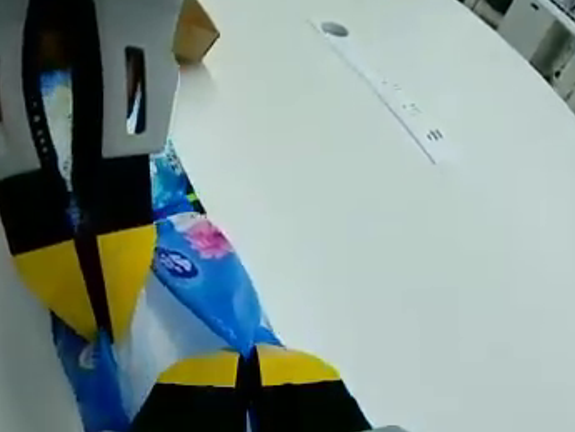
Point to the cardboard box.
(x=195, y=32)

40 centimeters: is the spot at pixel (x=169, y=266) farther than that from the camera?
no

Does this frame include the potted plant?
no

